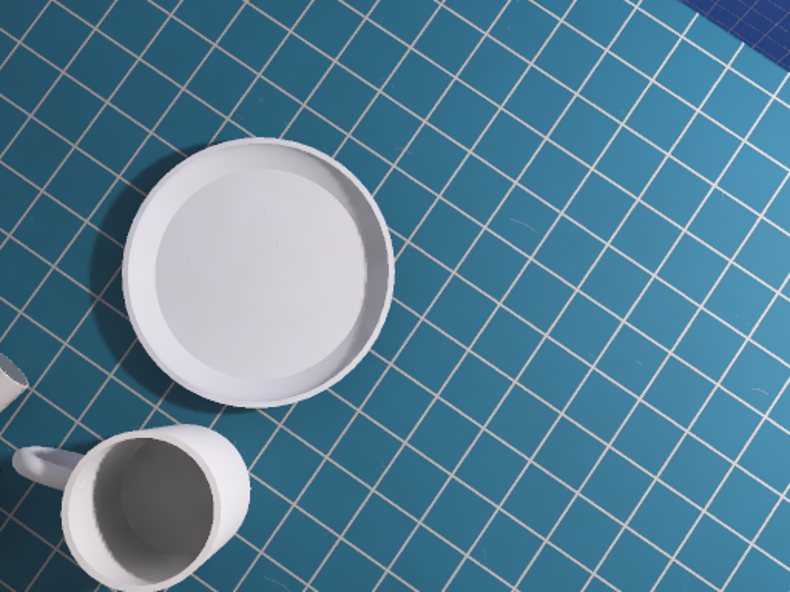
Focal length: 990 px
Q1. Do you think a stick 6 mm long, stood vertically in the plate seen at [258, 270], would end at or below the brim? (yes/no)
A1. yes

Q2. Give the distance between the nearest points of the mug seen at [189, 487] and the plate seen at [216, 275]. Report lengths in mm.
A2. 15

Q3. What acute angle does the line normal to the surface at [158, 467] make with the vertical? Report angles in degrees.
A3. 0

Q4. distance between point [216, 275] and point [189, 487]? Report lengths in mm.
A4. 109

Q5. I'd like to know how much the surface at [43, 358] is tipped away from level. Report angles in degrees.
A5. 0

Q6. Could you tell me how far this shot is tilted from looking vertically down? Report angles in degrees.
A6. 5

